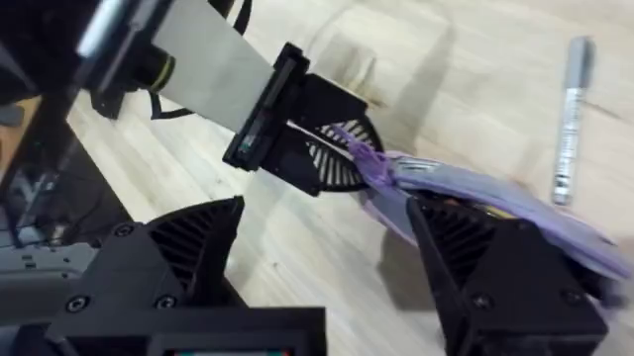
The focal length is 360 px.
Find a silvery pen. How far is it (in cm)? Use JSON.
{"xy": [569, 118], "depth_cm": 30.4}
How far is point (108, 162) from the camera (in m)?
0.670
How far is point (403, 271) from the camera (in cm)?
36.1
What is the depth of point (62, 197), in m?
2.684
